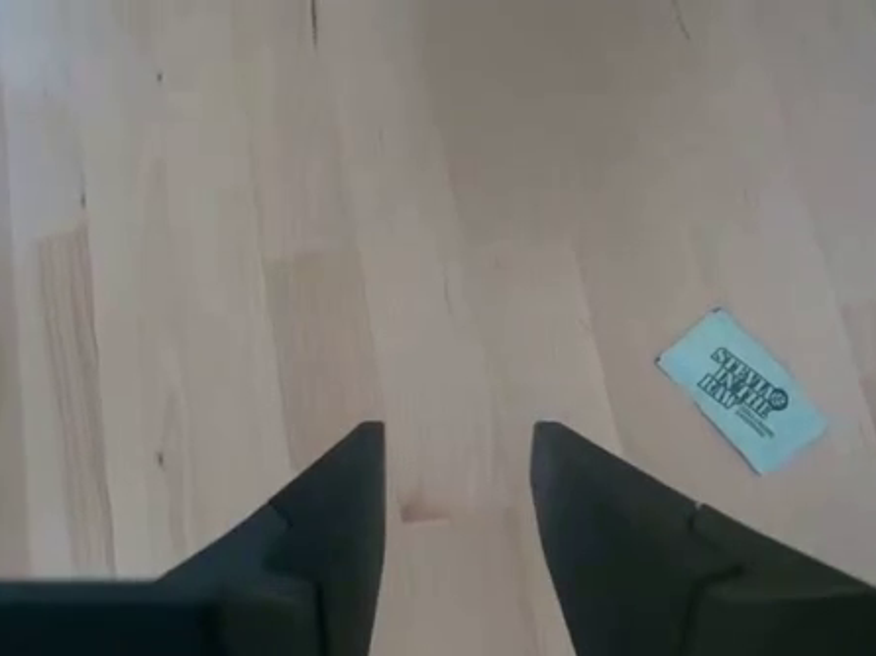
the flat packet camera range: 24.7cm
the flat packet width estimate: 3.6cm
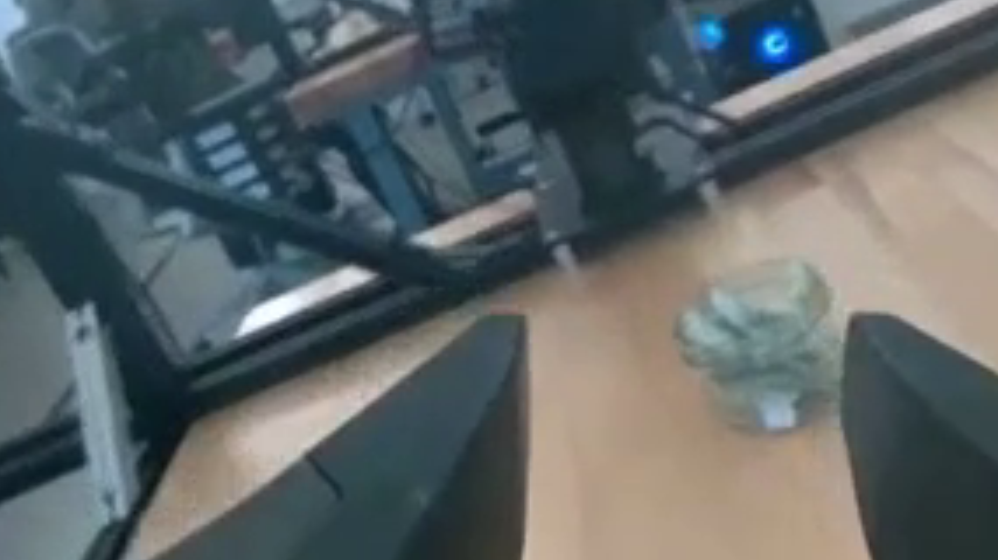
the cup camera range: 47.4cm
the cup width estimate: 6.4cm
